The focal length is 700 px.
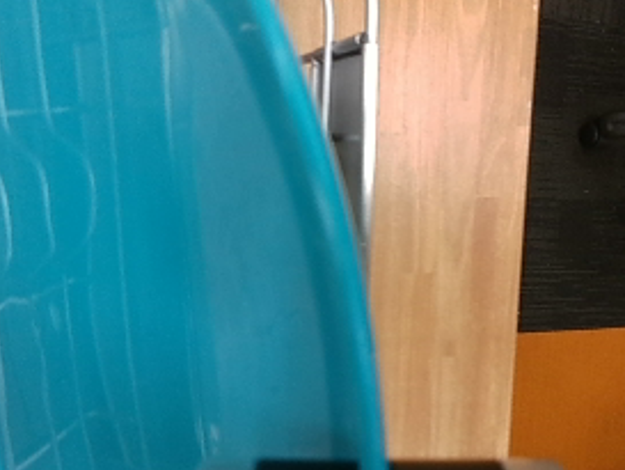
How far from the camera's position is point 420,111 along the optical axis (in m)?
0.414

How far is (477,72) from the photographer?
42.4 cm

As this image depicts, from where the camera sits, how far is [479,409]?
0.454m

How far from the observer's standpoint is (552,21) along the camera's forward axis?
4.223ft

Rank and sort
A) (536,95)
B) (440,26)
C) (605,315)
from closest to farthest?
1. (440,26)
2. (536,95)
3. (605,315)

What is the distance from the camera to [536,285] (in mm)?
1355

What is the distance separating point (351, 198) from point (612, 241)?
1263 millimetres

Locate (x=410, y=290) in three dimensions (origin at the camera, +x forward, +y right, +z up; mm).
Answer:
(426, 60, -33)

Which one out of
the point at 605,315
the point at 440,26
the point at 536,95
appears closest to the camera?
the point at 440,26

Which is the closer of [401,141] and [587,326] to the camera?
[401,141]

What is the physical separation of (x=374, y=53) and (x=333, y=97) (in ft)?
0.139

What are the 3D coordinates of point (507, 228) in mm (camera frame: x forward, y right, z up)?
(446, 124, 4)

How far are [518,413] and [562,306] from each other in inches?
8.94

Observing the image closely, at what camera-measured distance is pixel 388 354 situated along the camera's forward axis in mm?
425

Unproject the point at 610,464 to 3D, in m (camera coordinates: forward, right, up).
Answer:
(1.475, 0.621, -0.478)

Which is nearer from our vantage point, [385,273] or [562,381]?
[385,273]

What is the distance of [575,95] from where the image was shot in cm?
132.8

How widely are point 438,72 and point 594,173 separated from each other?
1067 millimetres

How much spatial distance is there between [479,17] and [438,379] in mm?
223

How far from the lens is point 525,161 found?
445mm

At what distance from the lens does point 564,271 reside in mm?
1374

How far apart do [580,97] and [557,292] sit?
1.238ft

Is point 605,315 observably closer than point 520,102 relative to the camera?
No
